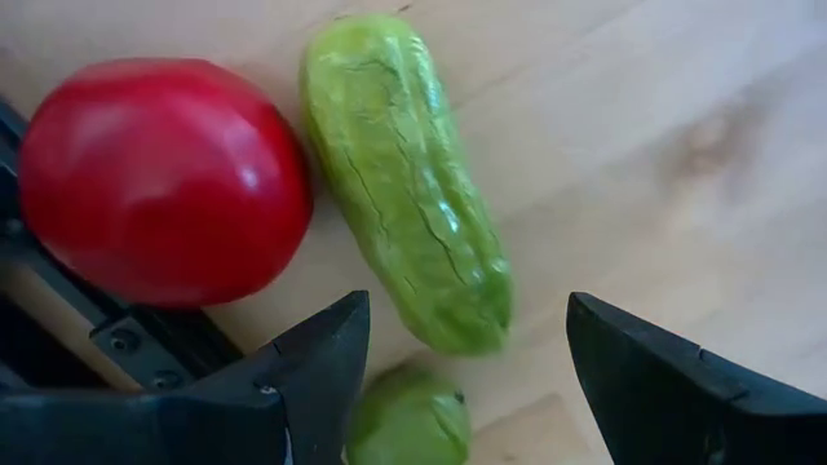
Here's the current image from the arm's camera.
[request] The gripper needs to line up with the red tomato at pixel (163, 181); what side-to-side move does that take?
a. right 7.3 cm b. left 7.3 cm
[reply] b.
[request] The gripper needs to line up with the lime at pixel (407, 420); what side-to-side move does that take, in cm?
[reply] Left 1.4 cm
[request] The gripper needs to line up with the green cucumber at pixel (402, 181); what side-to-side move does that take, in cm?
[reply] Left 1.4 cm
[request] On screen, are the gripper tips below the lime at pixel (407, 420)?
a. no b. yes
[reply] a.
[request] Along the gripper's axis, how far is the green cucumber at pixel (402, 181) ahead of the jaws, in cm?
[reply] 2.5 cm
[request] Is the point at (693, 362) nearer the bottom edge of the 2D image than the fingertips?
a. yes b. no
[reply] a.
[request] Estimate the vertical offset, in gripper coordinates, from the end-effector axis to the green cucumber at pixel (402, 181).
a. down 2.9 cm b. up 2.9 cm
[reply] b.
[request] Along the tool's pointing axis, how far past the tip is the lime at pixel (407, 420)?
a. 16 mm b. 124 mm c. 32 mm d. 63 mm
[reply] c.
